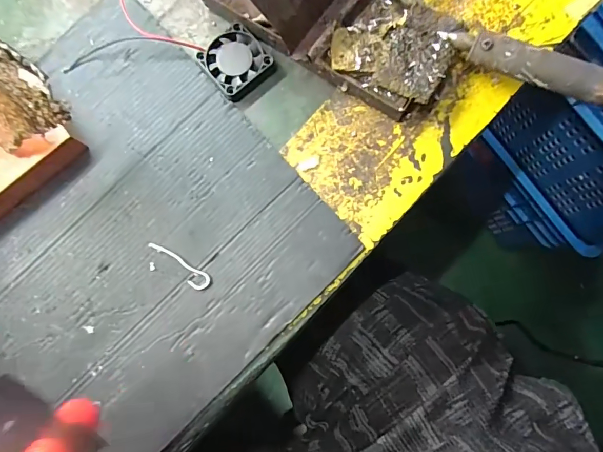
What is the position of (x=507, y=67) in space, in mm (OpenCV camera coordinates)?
(124, -95, 247)

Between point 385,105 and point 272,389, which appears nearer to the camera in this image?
point 385,105

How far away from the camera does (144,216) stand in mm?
273

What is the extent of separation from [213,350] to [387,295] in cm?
18.7

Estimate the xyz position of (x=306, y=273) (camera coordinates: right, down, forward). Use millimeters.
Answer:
(3, 30, 262)

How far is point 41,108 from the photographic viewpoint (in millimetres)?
225

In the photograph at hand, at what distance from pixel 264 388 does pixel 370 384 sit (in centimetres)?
21.4

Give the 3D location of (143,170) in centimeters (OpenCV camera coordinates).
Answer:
(-10.7, -3.8, 27.9)

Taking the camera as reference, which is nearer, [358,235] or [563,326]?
[358,235]

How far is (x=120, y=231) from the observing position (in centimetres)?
27.3

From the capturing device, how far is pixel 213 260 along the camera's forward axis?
0.267 meters

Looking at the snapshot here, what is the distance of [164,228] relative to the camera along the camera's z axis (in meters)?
0.271

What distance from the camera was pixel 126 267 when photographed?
27.1 cm

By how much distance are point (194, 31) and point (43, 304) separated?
8.47 inches

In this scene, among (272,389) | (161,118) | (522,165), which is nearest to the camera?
(161,118)

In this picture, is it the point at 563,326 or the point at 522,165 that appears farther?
the point at 563,326

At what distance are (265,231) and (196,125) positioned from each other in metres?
0.089

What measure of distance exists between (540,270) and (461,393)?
727 mm

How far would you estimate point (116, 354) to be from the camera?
26.4 cm

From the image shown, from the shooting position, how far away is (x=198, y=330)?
26.2 cm

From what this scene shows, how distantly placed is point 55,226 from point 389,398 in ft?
0.946

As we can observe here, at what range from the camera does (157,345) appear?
26.2 cm

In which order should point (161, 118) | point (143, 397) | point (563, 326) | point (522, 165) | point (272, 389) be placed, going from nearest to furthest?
1. point (143, 397)
2. point (161, 118)
3. point (272, 389)
4. point (522, 165)
5. point (563, 326)
